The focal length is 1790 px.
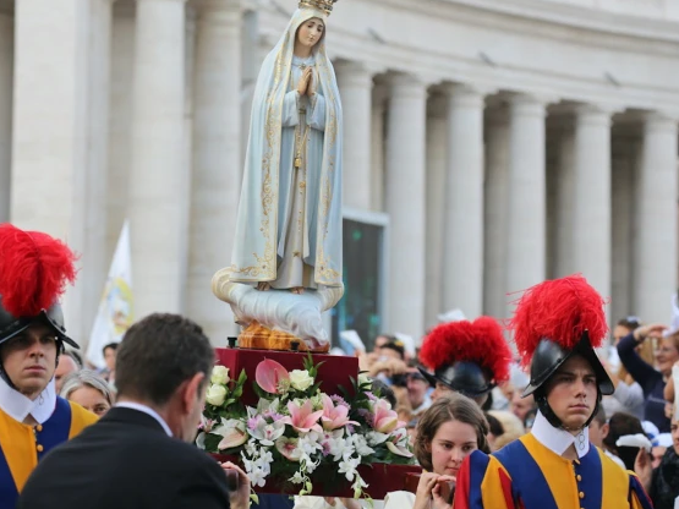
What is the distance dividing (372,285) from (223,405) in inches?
1430

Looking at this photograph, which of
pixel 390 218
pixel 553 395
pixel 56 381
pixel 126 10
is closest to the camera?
pixel 553 395

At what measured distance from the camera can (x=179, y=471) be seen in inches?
302

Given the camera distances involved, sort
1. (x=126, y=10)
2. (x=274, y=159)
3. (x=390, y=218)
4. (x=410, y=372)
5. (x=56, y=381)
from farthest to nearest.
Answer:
(x=390, y=218)
(x=126, y=10)
(x=410, y=372)
(x=56, y=381)
(x=274, y=159)

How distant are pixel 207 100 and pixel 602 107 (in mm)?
28370

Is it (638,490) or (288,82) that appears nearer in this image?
(638,490)

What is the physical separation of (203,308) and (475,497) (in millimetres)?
39924

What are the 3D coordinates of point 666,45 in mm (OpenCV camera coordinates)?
(14037, -8966, 77021)

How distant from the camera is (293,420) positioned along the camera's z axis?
41.5ft

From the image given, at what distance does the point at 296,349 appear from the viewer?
44.5 feet

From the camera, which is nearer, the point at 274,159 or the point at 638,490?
the point at 638,490

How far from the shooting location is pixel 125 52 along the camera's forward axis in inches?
1934

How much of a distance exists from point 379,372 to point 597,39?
5132cm

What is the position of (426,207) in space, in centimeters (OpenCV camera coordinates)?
(360, -195, 7419)

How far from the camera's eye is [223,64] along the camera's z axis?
162ft

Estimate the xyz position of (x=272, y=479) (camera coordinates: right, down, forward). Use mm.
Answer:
(-476, 1587, 12635)

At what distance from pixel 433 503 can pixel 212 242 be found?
126ft

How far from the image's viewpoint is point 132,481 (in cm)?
763

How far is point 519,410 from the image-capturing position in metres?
24.8

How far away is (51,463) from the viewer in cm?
789

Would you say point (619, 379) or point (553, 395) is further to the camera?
point (619, 379)

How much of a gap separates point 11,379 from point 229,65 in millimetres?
39557

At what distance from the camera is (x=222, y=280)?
14.3 metres
